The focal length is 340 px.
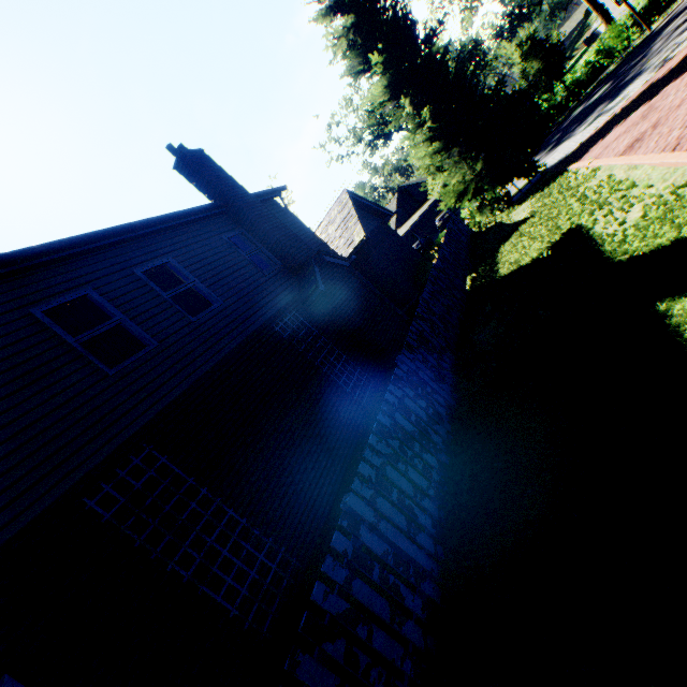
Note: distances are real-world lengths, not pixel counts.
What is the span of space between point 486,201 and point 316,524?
18.2 metres

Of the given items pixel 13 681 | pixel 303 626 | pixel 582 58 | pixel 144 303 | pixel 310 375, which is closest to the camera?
pixel 303 626

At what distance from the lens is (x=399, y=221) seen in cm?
4719

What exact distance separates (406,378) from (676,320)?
2.99 meters

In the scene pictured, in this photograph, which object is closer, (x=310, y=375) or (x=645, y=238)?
(x=645, y=238)

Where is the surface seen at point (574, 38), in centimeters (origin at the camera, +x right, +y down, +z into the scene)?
(4390, -5796, 6519)

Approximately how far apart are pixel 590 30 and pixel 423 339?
84485 mm

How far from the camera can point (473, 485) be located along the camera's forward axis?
3.85 metres

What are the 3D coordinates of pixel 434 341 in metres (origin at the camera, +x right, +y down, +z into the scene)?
(1.71, -0.03, 6.46)

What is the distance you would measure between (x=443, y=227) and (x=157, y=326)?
35.6 meters

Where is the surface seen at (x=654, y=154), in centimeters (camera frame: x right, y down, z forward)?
(611, -373, 675)

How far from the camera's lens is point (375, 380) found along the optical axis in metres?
9.84

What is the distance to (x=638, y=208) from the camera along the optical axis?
567 centimetres

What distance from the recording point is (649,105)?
9.93 meters

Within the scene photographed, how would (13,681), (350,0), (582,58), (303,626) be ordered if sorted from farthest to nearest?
(582,58) → (350,0) → (13,681) → (303,626)

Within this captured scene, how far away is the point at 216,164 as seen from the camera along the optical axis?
34.4 feet

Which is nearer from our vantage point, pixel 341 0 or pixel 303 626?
pixel 303 626

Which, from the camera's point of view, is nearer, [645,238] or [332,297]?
[645,238]

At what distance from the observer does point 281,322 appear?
8.91 m

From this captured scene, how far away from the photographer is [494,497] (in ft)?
11.1

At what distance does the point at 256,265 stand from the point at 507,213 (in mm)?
12321

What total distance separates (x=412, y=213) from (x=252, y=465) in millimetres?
45545

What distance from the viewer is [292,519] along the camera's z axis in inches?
236
